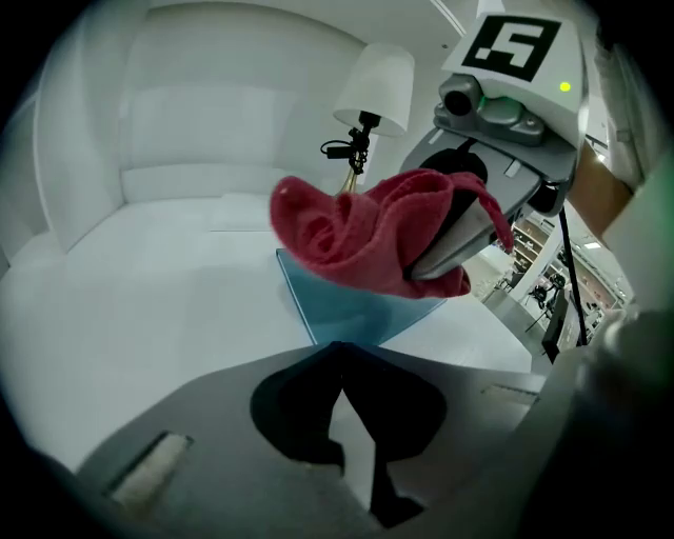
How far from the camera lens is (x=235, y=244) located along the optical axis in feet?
0.600

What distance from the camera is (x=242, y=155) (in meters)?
0.291

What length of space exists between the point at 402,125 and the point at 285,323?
1.167 feet

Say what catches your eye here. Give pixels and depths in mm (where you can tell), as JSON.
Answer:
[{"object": "white table", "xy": [138, 283]}, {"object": "lamp", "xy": [377, 85]}, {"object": "notebook", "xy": [358, 312], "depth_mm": 144}]

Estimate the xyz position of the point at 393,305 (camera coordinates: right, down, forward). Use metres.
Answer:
(0.058, 0.041, 0.162)

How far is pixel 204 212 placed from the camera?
226 mm

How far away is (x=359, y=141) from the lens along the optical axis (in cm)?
27.4

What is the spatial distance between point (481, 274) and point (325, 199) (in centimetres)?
88.5

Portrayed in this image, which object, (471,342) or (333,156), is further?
(333,156)

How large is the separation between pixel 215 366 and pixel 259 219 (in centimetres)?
22.5

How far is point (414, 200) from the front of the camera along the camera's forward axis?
0.061m

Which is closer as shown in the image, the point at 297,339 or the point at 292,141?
the point at 297,339

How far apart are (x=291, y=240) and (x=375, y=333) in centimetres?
11.4

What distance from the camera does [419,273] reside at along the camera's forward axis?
92 mm

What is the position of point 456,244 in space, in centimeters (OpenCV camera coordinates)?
(6.4, -1.3, 7.5)

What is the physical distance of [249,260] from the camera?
6.53 inches

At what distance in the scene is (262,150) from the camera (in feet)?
1.006

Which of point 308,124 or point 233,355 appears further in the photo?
point 308,124
